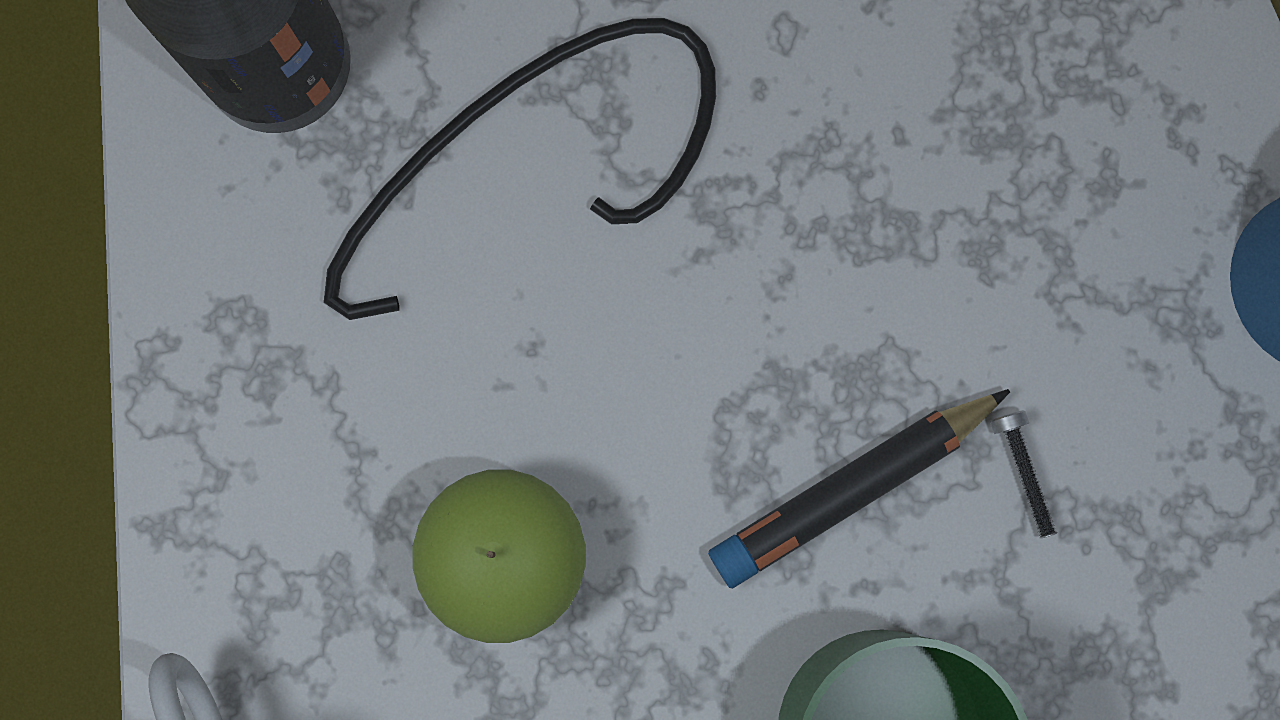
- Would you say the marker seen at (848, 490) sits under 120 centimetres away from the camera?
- yes
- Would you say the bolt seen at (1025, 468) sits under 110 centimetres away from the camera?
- yes
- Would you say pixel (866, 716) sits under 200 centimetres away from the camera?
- yes
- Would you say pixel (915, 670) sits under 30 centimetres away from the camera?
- no
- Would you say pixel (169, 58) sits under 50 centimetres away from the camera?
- no
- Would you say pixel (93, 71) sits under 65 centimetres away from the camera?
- no
